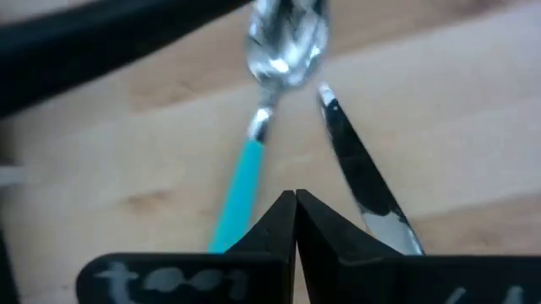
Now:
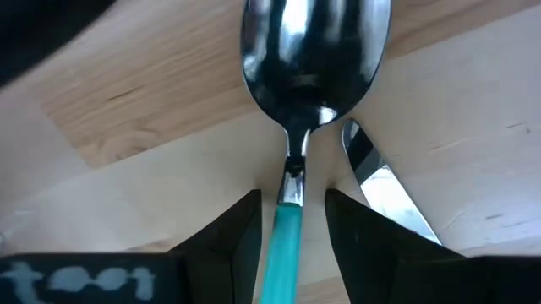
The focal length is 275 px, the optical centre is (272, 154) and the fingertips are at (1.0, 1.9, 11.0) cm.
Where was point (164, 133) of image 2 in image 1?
[196, 89]
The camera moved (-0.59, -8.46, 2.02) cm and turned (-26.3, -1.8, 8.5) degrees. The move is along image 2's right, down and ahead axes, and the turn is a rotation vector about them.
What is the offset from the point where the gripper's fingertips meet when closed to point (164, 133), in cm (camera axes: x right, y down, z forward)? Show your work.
Match in image 1: (196, 89)
Lens distortion: small
Without the rotation = (196, 89) rotated by (26.3, 1.8, -8.5) degrees = (166, -55)
Parallax in y = -55 - 133 = -188 px
Pixels from centre = -55 - 154 = -209 px
Depth = (focal length * move down - pixels from centre * move ahead) / parallax = (275 * (-8.46) - (-209) * 2.02) / (-188) = (-2326.5 - (-422.18)) / (-188) = -1904.32 / (-188) = 10.1 cm
Right of the camera = (x - centre x) * depth / focal length = (164 - 272) * 10.1 / 275 = -4.0 cm
Down from the camera = (y - centre y) * depth / focal length = (133 - 154) * 10.1 / 275 = -0.8 cm
From the fingertips = (right, down, depth) - fingertips = (-4.0, -0.8, 10.1) - (1.0, 1.9, 11.0) = (-5.0, -2.7, -0.9) cm
Between the fingers? no
